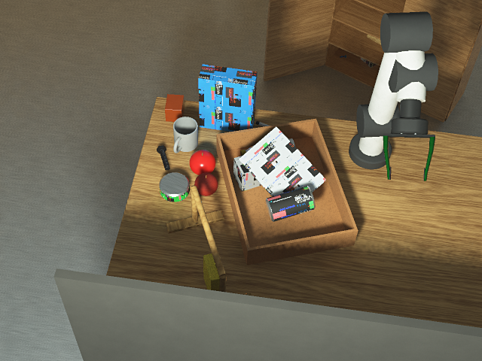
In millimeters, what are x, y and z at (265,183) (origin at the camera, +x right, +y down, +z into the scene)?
(67, 7, 2083)

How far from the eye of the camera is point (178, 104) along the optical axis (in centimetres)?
227.9

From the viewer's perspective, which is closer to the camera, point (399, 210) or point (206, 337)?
point (206, 337)

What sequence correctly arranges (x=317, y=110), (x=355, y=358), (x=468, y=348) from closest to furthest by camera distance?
(x=468, y=348)
(x=355, y=358)
(x=317, y=110)

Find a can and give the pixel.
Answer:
(290, 203)

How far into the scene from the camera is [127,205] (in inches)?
83.58

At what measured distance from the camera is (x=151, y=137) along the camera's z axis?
2272mm

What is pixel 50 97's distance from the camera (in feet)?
11.44

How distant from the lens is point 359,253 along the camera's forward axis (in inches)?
80.76

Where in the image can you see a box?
(174, 107)

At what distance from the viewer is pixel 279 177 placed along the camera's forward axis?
208.3 centimetres

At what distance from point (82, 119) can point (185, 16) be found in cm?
81.8

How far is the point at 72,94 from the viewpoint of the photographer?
11.488 feet

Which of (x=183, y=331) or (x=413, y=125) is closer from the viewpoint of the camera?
(x=183, y=331)

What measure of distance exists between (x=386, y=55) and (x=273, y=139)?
1.334 ft

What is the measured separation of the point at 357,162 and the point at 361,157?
0.078ft

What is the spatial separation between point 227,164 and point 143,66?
163.3cm

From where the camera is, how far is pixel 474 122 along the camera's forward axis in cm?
346.5

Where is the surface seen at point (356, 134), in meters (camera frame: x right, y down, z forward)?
(0.344, -0.135, 2.253)
